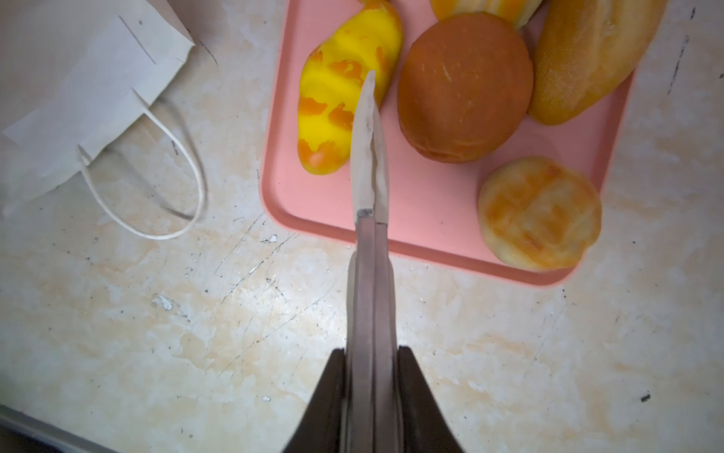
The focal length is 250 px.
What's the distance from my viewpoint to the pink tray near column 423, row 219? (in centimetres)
Estimated at 21.6 cm.

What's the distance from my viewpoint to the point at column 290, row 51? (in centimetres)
Estimated at 20.8 cm.

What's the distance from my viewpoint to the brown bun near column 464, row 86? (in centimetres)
Estimated at 15.9 cm.

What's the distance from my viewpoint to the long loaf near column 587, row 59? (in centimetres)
Estimated at 16.2 cm.

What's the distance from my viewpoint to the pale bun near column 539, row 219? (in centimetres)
Estimated at 16.7 cm.

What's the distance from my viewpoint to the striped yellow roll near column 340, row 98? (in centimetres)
Estimated at 17.7 cm.

